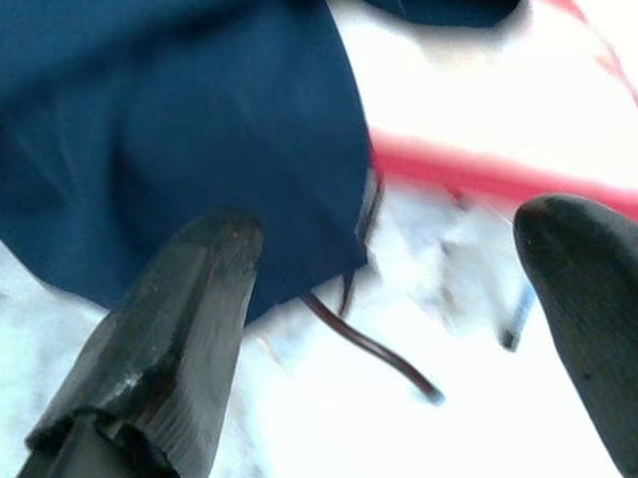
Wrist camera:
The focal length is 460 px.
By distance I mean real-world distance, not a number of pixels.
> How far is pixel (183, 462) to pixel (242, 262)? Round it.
Roughly 3 centimetres.
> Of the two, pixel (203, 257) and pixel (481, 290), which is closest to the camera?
Pixel (203, 257).
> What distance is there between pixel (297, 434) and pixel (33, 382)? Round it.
Roughly 47 centimetres.
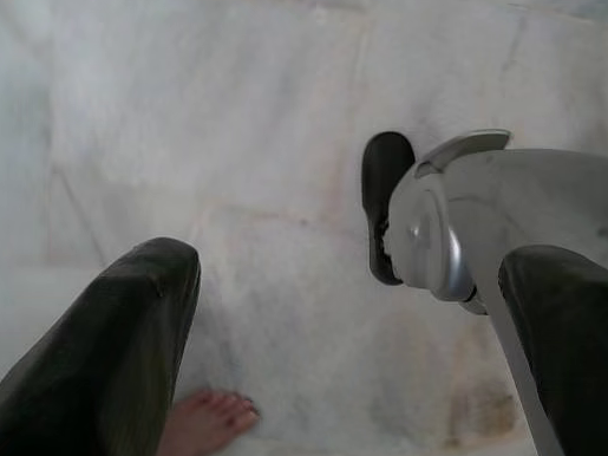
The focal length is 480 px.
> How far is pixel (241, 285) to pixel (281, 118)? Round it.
Roughly 22 centimetres.
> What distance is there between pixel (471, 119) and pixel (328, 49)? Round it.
Roughly 20 centimetres.
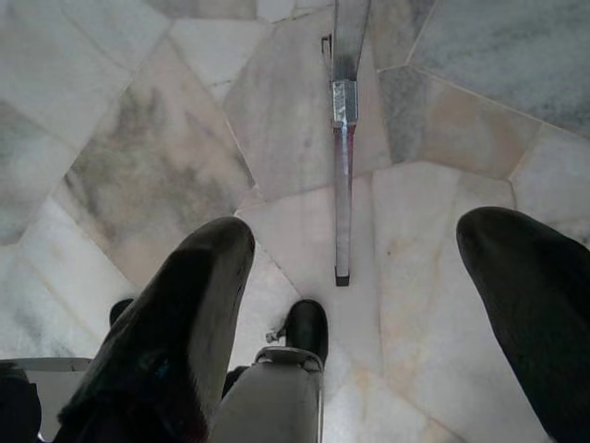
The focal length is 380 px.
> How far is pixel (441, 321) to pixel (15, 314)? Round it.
Roughly 75 centimetres.
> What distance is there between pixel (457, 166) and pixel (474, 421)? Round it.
Roughly 42 centimetres.
